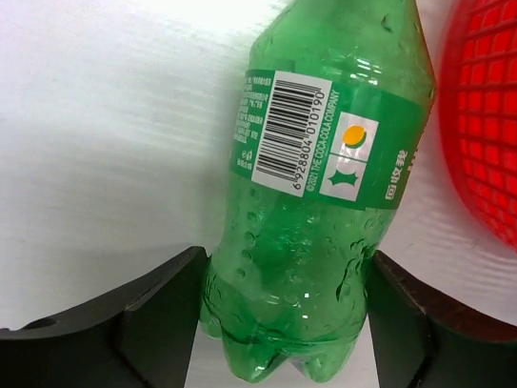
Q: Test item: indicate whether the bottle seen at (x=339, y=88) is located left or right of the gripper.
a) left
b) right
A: b) right
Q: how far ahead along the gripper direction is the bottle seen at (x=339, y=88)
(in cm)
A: 0.7 centimeters
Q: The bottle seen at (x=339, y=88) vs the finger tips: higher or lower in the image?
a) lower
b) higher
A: b) higher
